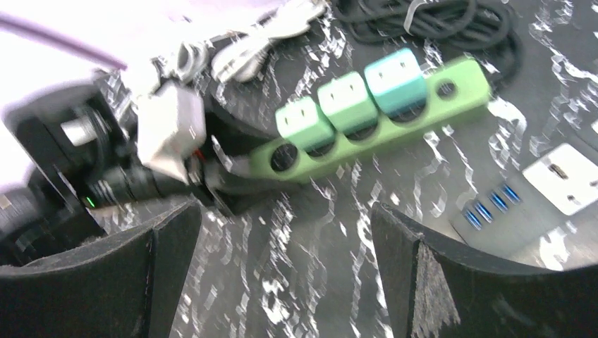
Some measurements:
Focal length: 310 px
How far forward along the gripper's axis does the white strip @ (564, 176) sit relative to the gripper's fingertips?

4.5 centimeters

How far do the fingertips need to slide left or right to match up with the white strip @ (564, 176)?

right by 18.9 centimeters

